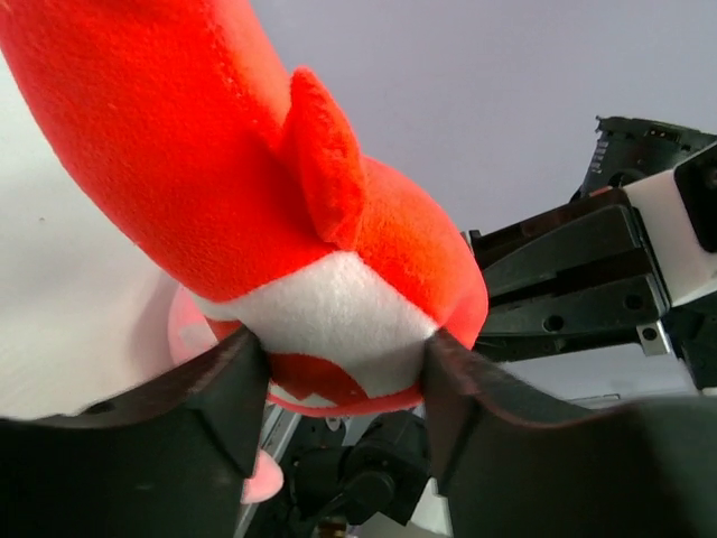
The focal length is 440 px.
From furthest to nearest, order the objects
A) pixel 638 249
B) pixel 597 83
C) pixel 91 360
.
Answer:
1. pixel 597 83
2. pixel 91 360
3. pixel 638 249

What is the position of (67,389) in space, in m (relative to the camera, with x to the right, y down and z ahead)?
(-0.185, 0.072, 0.273)

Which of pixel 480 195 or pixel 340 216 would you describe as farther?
pixel 480 195

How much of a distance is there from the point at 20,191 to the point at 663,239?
0.360 meters

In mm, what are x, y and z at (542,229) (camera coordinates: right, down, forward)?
(87, -22, 210)

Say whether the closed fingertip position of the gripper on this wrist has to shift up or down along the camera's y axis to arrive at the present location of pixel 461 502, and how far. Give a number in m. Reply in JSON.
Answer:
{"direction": "down", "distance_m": 0.030}

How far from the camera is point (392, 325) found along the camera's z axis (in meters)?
0.121

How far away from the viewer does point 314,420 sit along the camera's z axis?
475mm

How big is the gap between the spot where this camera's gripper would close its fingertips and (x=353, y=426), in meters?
0.425

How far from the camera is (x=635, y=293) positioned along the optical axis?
0.598ft

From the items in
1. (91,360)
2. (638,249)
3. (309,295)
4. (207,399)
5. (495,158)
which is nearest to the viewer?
(207,399)

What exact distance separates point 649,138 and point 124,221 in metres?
0.259

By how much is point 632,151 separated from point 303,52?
1.332ft

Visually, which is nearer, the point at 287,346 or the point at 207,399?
the point at 207,399

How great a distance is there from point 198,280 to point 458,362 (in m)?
0.071

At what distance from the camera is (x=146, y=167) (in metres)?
0.103

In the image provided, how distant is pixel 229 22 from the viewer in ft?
0.331

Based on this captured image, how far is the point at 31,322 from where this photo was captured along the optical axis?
0.867 feet

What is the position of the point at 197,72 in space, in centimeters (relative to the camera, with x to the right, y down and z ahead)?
(-3.8, -4.6, 10.0)

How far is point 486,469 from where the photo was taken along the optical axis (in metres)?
0.070

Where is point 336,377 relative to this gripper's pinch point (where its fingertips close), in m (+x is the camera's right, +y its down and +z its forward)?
(-0.002, 0.014, -0.019)

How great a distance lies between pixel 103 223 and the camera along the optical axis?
1.057 ft

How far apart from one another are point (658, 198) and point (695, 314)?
84 mm

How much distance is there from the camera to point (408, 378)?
131 millimetres

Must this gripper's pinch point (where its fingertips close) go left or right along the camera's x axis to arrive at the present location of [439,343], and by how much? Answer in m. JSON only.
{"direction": "right", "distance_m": 0.026}

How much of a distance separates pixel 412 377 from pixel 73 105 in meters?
0.111

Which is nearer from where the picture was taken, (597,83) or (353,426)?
(597,83)
